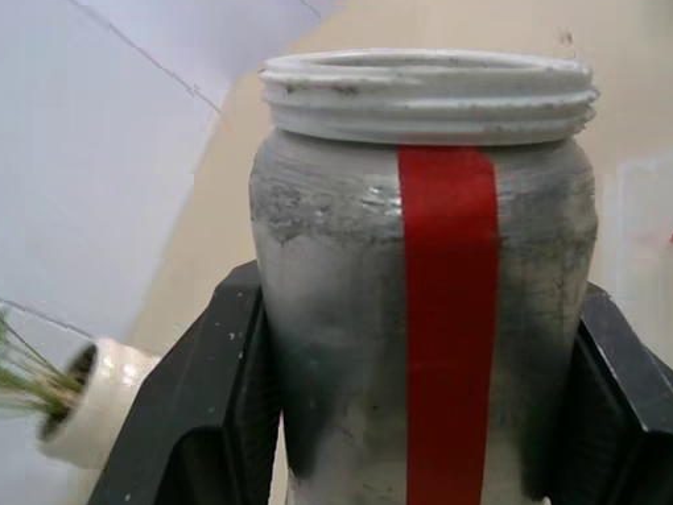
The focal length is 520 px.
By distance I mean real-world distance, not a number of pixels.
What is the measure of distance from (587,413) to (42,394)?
464 millimetres

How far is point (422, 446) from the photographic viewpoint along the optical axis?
0.214 ft

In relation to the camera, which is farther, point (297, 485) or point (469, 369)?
point (297, 485)

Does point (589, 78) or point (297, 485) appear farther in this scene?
point (297, 485)

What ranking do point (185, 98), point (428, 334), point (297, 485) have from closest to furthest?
point (428, 334)
point (297, 485)
point (185, 98)

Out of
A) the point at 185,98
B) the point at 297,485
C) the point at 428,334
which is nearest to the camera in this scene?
the point at 428,334

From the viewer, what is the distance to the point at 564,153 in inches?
2.41

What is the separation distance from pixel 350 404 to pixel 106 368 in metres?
0.431

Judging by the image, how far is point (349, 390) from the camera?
65 millimetres

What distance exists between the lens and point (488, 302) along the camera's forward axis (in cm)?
5.7

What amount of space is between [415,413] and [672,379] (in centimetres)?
3.2

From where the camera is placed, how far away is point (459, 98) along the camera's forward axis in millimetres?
56

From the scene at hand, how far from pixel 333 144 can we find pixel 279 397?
3.8 centimetres

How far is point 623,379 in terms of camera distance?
0.199 feet

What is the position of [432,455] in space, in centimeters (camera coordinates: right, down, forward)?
(1.2, 2.6, 6.6)

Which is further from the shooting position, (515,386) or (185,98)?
(185,98)

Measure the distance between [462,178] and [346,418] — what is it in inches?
1.34

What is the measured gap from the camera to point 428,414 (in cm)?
6.3

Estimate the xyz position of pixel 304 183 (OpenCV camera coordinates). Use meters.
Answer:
(-0.004, -0.008, 0.061)

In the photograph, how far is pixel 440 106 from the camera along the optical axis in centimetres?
5.6

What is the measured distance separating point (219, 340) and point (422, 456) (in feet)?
0.098

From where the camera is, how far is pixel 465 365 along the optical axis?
0.060m

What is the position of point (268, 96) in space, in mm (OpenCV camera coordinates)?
(-8, -19, 64)
